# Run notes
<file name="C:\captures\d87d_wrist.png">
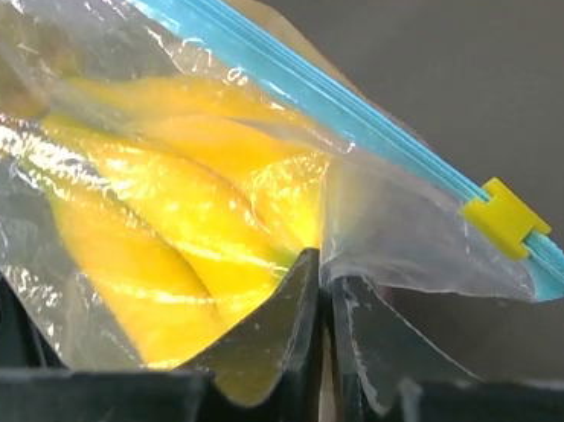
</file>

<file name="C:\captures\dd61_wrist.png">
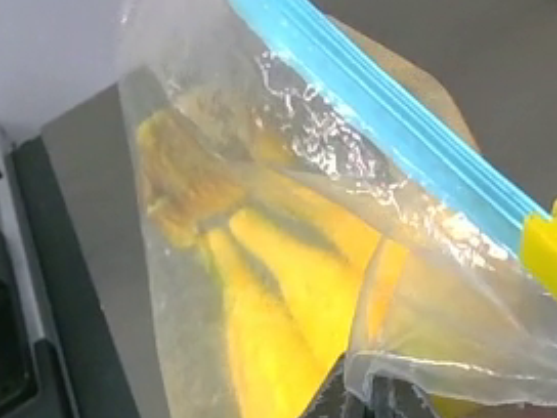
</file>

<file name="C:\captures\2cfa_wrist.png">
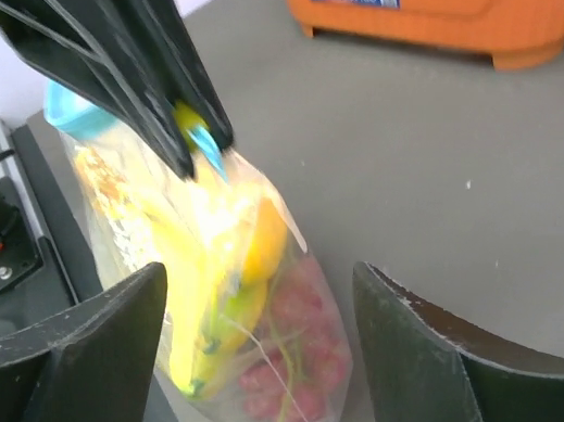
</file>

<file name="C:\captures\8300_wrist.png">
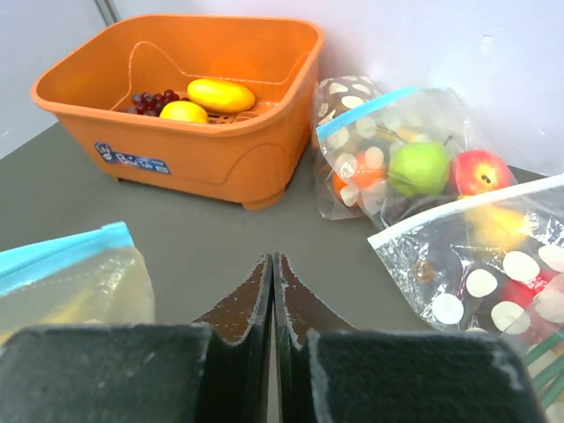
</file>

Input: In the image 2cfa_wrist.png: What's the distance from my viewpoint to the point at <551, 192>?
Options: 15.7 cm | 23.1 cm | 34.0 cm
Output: 34.0 cm
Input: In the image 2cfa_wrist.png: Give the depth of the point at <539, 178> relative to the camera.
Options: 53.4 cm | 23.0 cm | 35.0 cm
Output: 35.0 cm
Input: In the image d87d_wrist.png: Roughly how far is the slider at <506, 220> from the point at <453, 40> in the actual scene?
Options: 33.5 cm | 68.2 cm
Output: 33.5 cm
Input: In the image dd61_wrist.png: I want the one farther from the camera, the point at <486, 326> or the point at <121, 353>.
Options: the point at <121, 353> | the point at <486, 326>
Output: the point at <121, 353>
